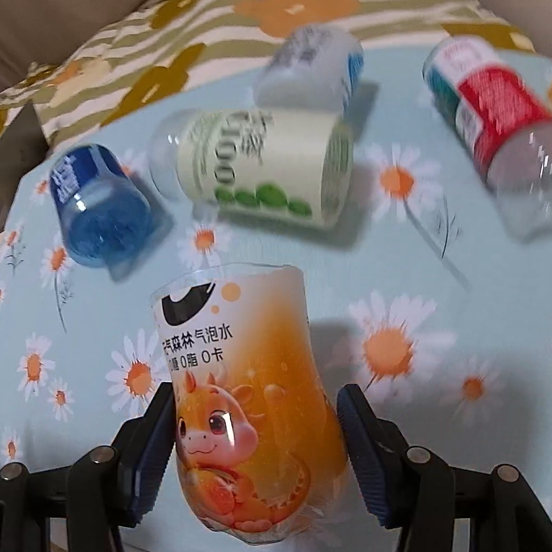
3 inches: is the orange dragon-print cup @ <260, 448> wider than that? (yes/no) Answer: no
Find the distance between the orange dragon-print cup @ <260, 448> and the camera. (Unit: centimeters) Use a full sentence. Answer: From where the picture was taken, the orange dragon-print cup @ <260, 448> is about 8.3 centimeters away.
